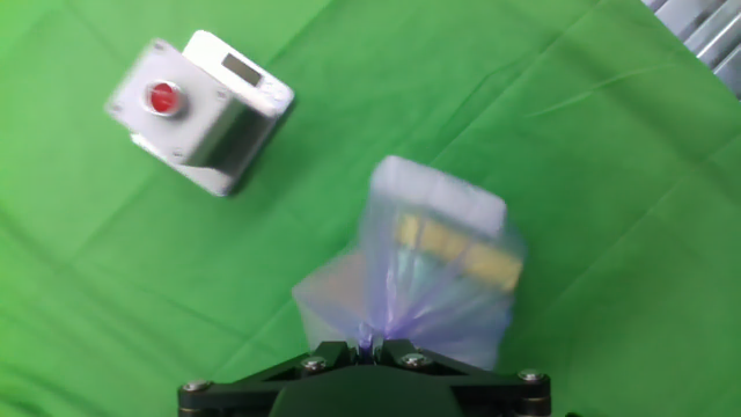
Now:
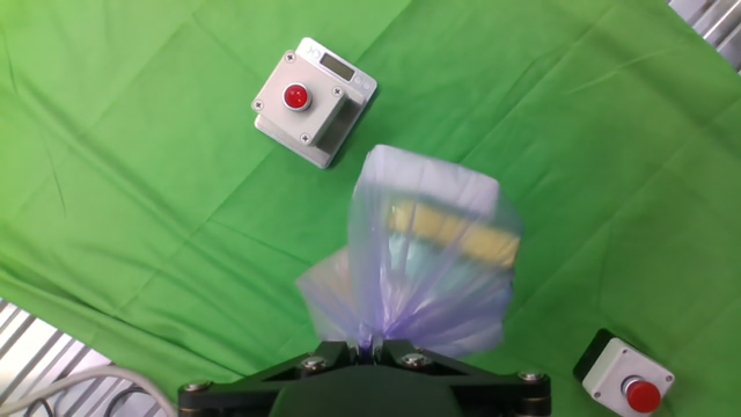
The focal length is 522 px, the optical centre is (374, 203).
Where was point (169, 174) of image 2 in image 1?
[29, 196]
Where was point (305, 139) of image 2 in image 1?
[178, 156]
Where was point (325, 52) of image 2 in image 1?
[229, 51]
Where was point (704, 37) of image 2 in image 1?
[698, 56]
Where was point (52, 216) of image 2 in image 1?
out of view
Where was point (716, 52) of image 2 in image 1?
[712, 75]
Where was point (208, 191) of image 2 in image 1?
[77, 220]
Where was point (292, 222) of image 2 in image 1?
[180, 263]
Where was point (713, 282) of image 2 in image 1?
[709, 361]
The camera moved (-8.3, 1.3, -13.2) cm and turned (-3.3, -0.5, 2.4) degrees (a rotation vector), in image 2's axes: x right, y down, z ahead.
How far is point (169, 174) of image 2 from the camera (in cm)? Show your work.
In image 1: (29, 196)
Lens distortion: small
With the camera's turn undone = (29, 196) rotated by (3.3, 0.5, -2.4) degrees = (34, 180)
Shift in x = 34 - 169 = -135 px
Pixels from centre = 34 - 374 = -340 px
Depth = (focal length * move right - pixels from centre * move ahead) / shift = (522 * (-8.3) - (-340) * (-13.2)) / (-135) = (-4332.6 - 4488) / (-135) = -8820.6 / (-135) = 65.3 cm
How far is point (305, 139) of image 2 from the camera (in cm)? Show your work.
In image 1: (178, 156)
Lens distortion: small
With the camera's turn undone = (178, 156) rotated by (3.3, 0.5, -2.4) degrees = (180, 134)
Shift in x = 180 - 305 = -125 px
Pixels from centre = 180 - 374 = -194 px
Depth = (focal length * move right - pixels from centre * move ahead) / shift = (522 * (-8.3) - (-194) * (-13.2)) / (-125) = (-4332.6 - 2560.8) / (-125) = -6893.4 / (-125) = 55.1 cm
